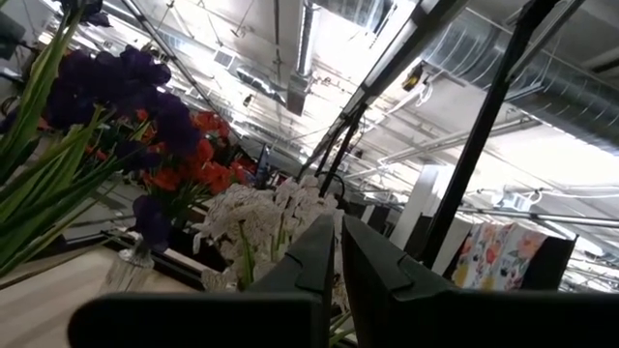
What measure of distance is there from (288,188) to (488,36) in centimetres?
251.1

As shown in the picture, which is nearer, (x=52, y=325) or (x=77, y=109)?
(x=77, y=109)

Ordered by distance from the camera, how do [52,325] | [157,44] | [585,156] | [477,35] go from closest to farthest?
[52,325] < [477,35] < [585,156] < [157,44]

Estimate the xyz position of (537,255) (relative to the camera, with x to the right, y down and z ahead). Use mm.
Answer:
(1748, 612, 2399)

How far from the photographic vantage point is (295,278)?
63 millimetres

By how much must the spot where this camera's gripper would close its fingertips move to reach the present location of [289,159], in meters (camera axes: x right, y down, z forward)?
(-0.365, -0.307, 5.014)

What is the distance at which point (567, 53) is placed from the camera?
226.2 centimetres

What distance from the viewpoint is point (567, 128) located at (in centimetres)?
246.7

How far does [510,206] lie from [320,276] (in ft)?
17.50

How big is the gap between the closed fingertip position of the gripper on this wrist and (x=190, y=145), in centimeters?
12.2

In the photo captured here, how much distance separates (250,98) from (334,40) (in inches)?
87.61

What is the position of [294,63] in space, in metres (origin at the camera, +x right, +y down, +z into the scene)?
(-0.231, -1.550, 4.275)

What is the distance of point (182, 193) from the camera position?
0.50m

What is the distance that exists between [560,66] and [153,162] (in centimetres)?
287.4

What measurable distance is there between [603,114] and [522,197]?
2.46 metres

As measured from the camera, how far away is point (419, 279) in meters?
0.06

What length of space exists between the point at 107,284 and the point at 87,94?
1.546 feet

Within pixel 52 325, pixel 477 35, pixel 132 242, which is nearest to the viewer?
pixel 52 325

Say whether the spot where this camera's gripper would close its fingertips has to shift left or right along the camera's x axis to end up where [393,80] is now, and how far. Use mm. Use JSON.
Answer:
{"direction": "right", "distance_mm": 626}

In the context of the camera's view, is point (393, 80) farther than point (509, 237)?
No

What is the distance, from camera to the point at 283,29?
12.198 feet

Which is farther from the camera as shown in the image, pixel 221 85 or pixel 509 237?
pixel 221 85

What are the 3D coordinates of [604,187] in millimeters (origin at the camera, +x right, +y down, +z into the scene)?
(3337, 119, 3534)

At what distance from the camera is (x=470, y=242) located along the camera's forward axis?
3.37 meters

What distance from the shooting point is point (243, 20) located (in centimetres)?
389.5

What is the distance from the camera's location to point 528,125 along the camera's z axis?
10.067 ft

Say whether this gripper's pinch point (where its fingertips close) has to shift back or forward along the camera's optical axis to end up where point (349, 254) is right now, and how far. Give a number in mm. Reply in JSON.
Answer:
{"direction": "back", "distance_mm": 20}
